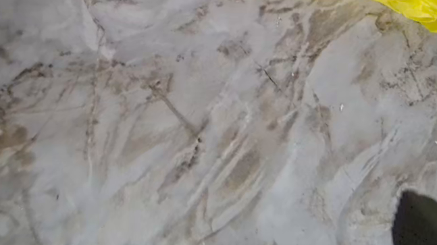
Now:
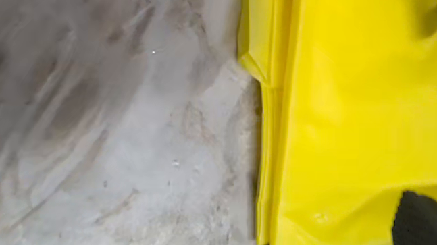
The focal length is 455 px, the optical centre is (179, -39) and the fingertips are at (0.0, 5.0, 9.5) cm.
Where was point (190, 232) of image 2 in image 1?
out of view
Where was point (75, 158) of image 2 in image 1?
[240, 205]
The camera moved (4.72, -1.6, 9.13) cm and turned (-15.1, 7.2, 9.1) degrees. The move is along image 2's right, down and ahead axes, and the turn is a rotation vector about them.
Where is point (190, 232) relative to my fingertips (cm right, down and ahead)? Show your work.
Match in image 1: out of view, so can't triangulate
Estimated depth ≈ 16.9 cm
Right of the camera ≈ 0.4 cm
Down from the camera ≈ 9.4 cm
Offset = (right, down, depth) - fingertips = (0.4, 9.4, 16.9) - (0.0, 5.0, 9.5) = (0.4, 4.4, 7.4) cm
If I closed now, would that point be between the fingertips? no
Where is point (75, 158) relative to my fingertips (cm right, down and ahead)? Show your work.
Match in image 1: (240, 205)
Lens distortion: small
Without the rotation = (240, 205) rotated by (15.1, -7.2, -9.1) degrees = (204, 59)
Shift in x = 204 - 75 = 129 px
Pixels from centre = 204 - 179 = 25 px
Depth = (focal length * move right - pixels from centre * move ahead) / shift = (455 * 4.72 - 25 * 9.13) / 129 = (2147.6 - 228.25) / 129 = 1919.35 / 129 = 14.9 cm
Right of the camera ≈ -3.4 cm
Down from the camera ≈ 6.0 cm
Offset = (right, down, depth) - fingertips = (-3.4, 6.0, 14.9) - (0.0, 5.0, 9.5) = (-3.4, 1.0, 5.4) cm
If I closed now, would that point be between the fingertips? no
